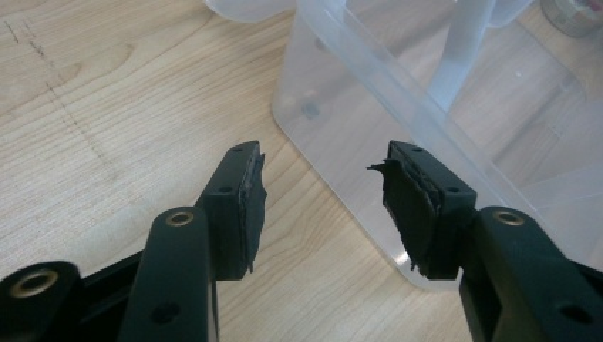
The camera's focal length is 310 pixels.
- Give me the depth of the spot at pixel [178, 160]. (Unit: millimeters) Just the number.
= 185
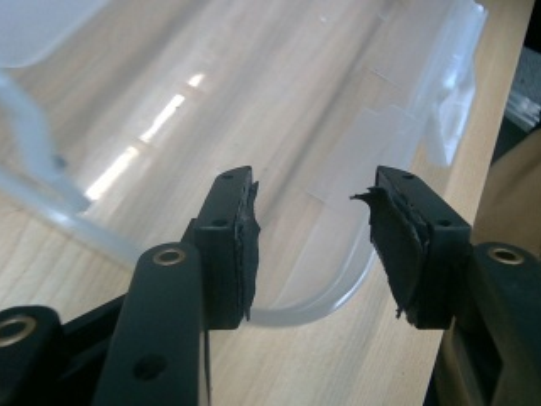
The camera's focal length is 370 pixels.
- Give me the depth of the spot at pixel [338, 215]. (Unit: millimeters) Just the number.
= 235
